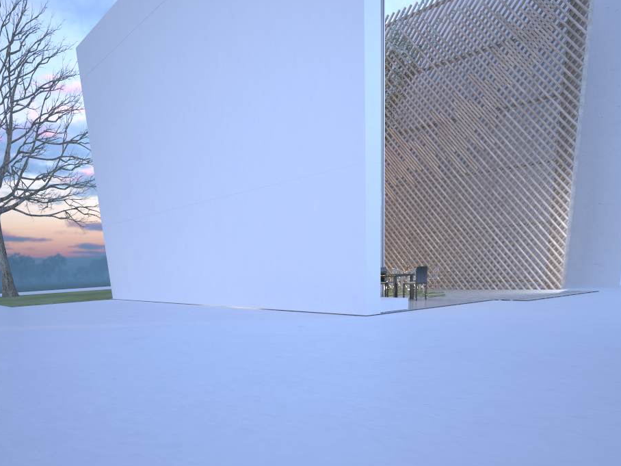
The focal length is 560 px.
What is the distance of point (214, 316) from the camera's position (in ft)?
21.6

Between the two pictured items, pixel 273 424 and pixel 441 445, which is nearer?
pixel 441 445

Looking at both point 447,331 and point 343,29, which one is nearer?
point 447,331

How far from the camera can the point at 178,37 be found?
342 inches

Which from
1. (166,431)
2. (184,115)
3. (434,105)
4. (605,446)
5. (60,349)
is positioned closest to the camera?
(605,446)

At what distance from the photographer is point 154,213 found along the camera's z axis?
9772mm

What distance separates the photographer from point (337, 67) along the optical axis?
615 cm

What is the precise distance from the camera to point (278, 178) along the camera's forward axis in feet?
22.8

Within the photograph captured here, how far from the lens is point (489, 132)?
9.32 meters

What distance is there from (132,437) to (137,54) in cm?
878

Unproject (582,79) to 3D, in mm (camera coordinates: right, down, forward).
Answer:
(3466, -1802, 8522)

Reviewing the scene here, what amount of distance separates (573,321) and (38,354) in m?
4.12

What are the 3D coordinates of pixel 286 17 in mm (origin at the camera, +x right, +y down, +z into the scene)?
(-243, -1980, 6779)

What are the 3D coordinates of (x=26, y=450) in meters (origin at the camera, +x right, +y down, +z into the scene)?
(-0.94, 0.67, 1.73)

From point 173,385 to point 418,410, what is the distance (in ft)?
4.18

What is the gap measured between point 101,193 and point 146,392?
9.76 m

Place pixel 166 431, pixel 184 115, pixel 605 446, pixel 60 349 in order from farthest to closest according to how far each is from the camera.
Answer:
pixel 184 115 → pixel 60 349 → pixel 166 431 → pixel 605 446

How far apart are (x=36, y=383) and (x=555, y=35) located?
8.05 meters

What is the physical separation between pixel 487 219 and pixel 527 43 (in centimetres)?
218

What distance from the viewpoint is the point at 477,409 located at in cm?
202

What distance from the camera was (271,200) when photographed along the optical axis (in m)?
7.08

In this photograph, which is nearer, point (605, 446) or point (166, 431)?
point (605, 446)

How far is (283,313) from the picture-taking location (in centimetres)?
652
